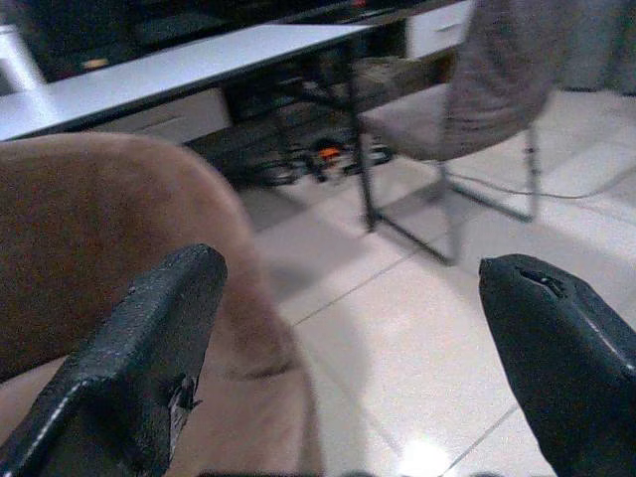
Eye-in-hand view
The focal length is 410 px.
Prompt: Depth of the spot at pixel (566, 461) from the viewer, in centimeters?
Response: 7.2 cm.

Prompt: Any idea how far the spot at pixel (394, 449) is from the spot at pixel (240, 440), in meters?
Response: 0.446 m.

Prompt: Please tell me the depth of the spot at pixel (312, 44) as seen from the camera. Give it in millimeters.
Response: 1024 mm.

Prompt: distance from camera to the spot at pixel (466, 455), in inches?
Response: 33.1 in.

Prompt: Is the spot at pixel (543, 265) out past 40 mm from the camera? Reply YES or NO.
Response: YES.

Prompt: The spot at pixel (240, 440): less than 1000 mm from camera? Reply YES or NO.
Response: YES.

